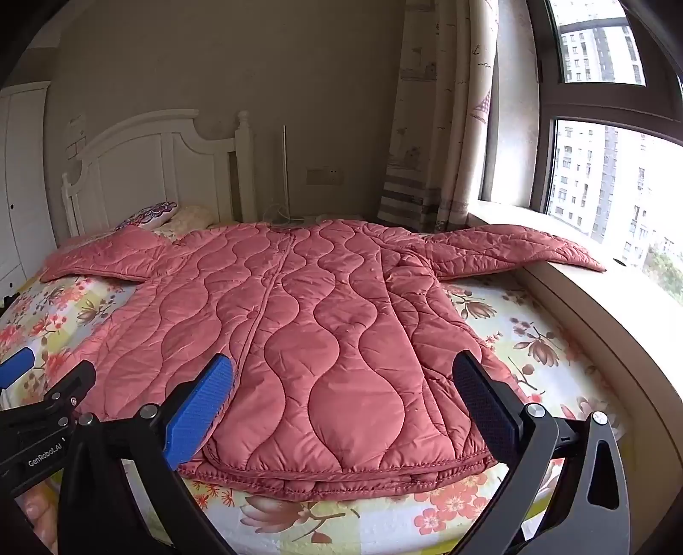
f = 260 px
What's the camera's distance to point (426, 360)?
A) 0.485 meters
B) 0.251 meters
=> B
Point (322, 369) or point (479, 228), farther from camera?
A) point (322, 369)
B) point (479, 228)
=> B
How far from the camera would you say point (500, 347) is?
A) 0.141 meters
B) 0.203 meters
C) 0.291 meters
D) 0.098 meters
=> C
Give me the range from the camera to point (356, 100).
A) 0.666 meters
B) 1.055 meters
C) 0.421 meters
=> B
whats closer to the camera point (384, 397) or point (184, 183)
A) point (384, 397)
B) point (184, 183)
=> A
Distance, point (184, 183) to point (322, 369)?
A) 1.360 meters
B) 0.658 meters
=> A
